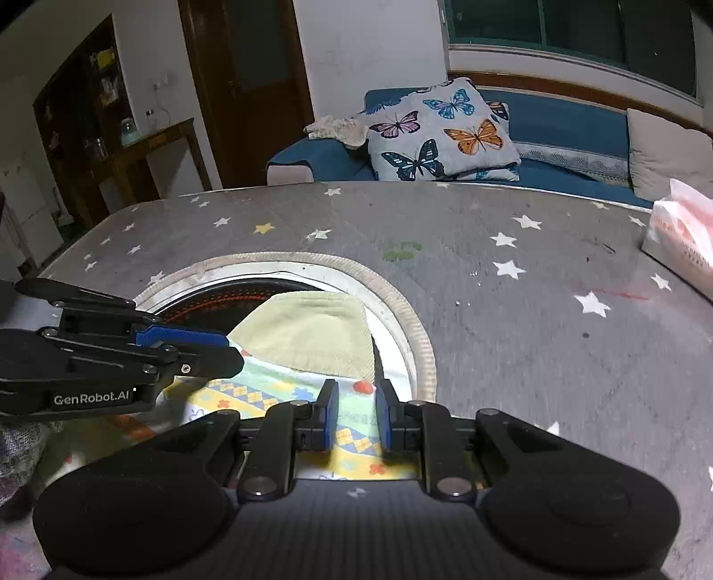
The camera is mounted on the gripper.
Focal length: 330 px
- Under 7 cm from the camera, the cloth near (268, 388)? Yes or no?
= No
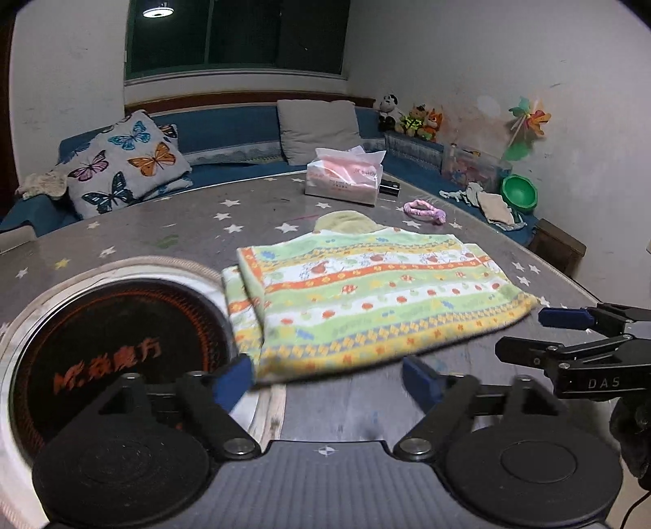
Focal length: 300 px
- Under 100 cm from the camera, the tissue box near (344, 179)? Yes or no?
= Yes
